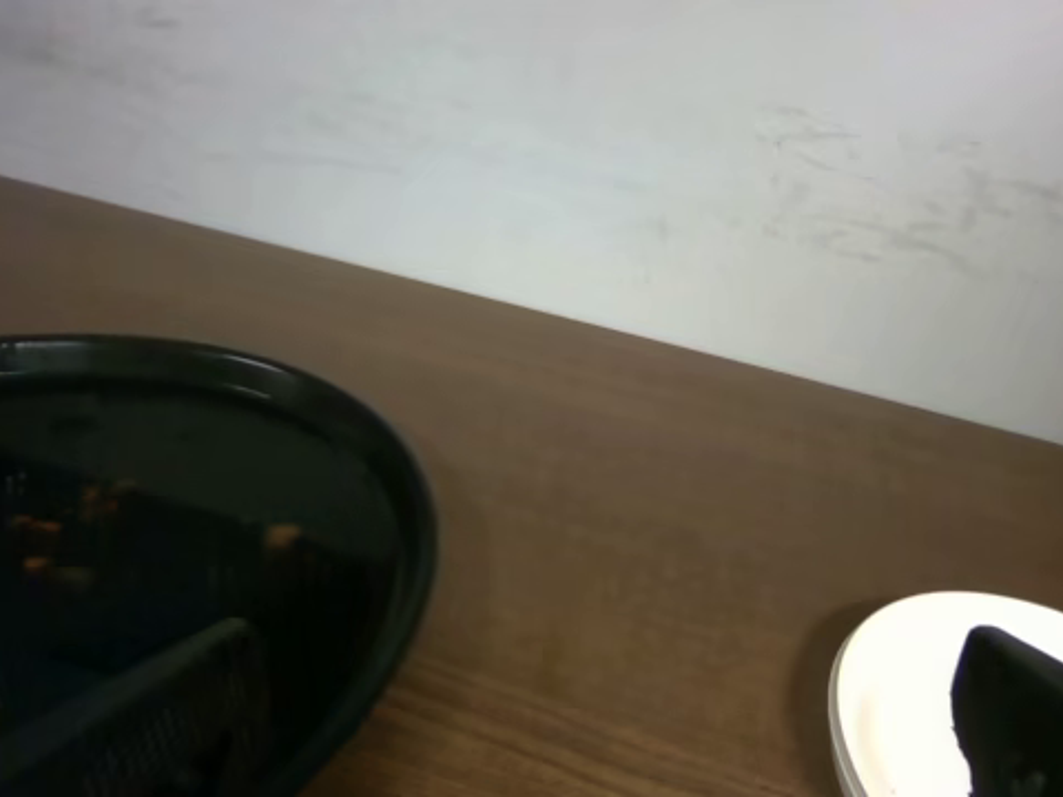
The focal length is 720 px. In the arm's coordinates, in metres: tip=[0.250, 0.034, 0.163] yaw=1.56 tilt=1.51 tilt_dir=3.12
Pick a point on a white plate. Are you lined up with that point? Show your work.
White plate: at (891, 678)
Where the gripper would land, going straight down: below the image
Offset right in the image ~ 0.153 m
Offset up in the image ~ 0.155 m
Image right, in the arm's axes = (cos(yaw), sin(yaw)) = (cos(1.56), sin(1.56)) = (0.011, 1.000)
Image up, in the arm's axes = (-sin(yaw), cos(yaw)) = (-1.000, 0.011)
Move = offset right * image right + offset up * image up = 0.153 * (0.011, 1.000) + 0.155 * (-1.000, 0.011) = (-0.153, 0.155) m
Target = tip + move = (0.250, 0.034) + (-0.153, 0.155) = (0.097, 0.189) m
Distance to move = sqrt((-0.153)**2 + 0.155**2) = 0.218 m
Lined up (within 0.02 m)? 0.218 >= 0.02, so no
